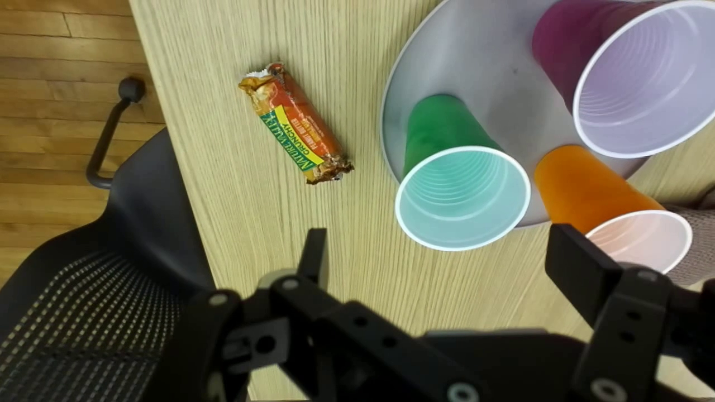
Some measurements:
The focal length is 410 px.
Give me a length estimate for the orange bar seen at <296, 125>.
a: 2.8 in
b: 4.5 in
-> b
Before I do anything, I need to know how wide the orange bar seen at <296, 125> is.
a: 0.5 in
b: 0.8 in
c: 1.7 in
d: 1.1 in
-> c
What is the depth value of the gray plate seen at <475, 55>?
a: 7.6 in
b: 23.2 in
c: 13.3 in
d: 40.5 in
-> c
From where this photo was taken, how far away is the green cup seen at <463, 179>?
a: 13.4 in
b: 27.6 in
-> a
